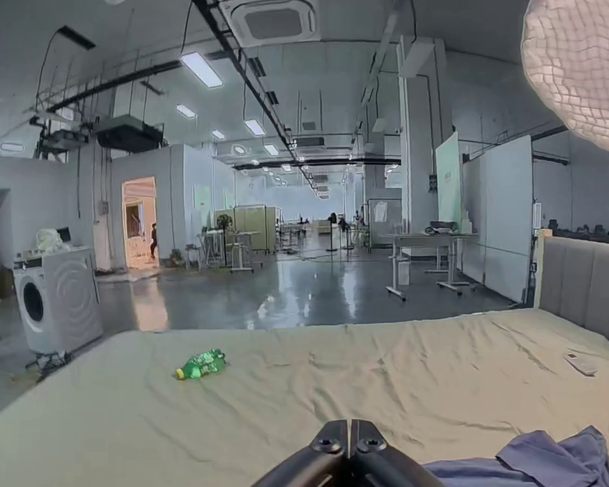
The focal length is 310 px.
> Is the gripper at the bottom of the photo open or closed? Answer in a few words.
Closed, or very nearly so.
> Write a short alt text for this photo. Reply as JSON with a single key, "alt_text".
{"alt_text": "View from above a robot gripper over a bed with a beige sheet, looking out into a large indoor hall with a shiny floor and ceiling lights."}
> From the camera, how far is the spot at (254,54)? Use meters. No need to be exact.
6.5 m
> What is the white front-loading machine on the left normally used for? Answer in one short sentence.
It is normally used for washing clothes.
